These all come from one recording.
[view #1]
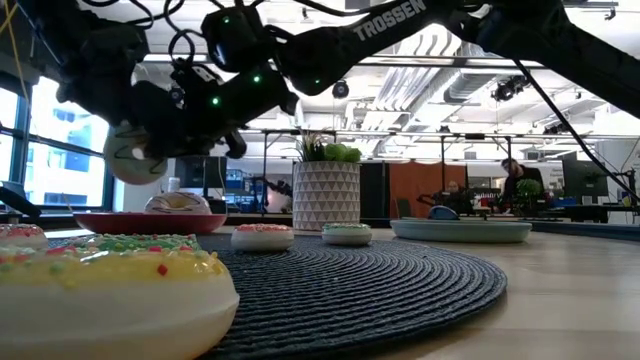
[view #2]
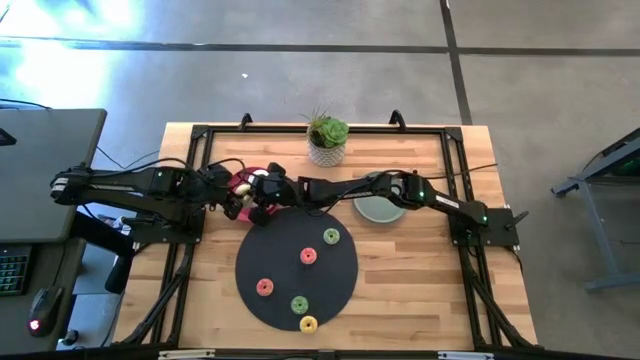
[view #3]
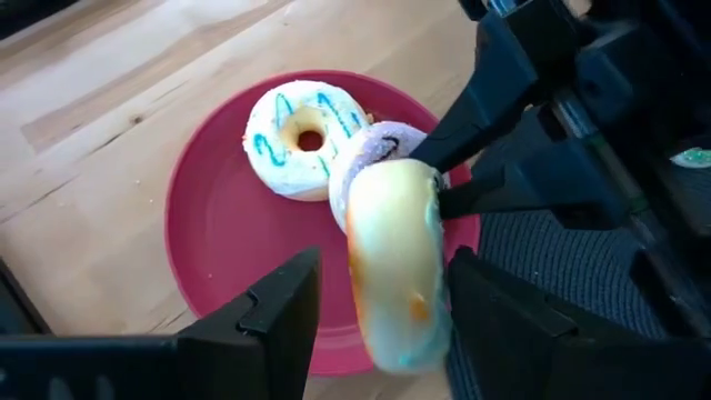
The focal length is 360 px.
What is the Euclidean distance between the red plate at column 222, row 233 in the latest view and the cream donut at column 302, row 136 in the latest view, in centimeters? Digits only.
8.4

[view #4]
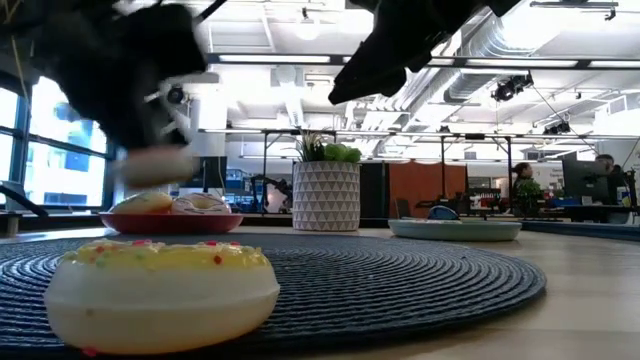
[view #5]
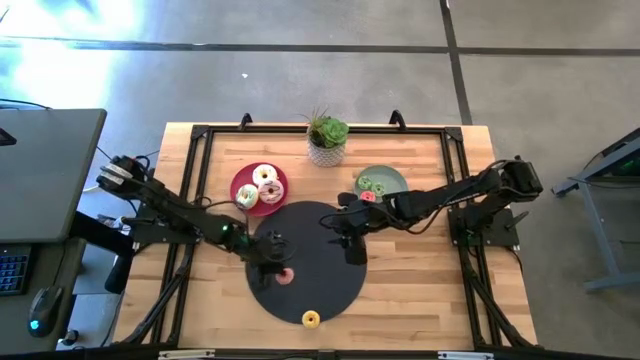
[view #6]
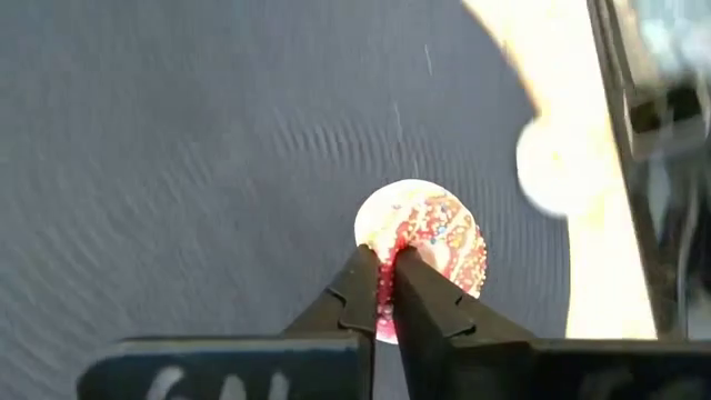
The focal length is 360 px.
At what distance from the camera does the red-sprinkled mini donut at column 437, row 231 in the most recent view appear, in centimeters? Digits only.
10.5

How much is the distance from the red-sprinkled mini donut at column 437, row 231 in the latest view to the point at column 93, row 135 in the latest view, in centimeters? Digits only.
13.6

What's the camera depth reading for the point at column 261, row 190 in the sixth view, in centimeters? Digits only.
15.7

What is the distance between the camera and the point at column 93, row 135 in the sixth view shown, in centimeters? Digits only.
14.0

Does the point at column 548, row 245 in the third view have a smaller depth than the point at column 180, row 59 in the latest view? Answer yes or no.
No

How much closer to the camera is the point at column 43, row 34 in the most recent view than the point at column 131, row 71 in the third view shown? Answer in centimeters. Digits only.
12.4

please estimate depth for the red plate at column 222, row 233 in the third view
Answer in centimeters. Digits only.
24.0

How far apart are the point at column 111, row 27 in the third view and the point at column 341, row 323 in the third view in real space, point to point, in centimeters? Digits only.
28.3

